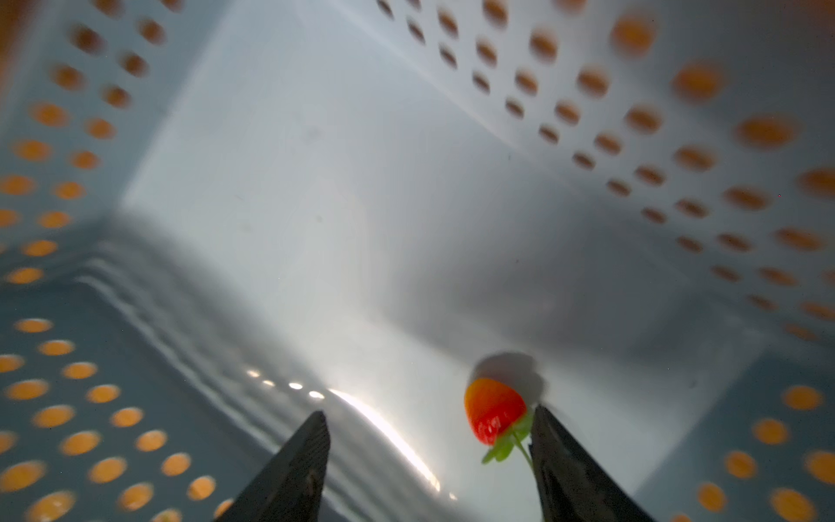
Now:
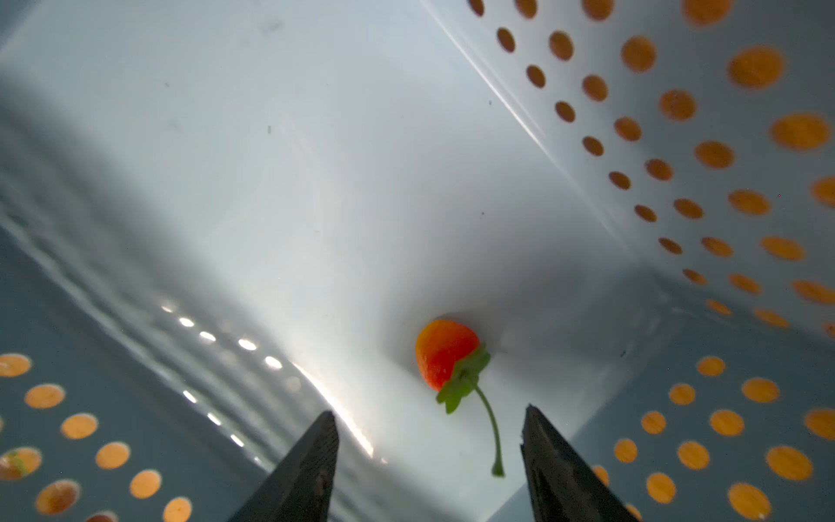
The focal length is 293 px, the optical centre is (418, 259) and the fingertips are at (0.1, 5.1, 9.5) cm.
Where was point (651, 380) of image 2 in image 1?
[730, 413]
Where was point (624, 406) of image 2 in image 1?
[702, 444]
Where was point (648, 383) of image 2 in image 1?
[728, 416]
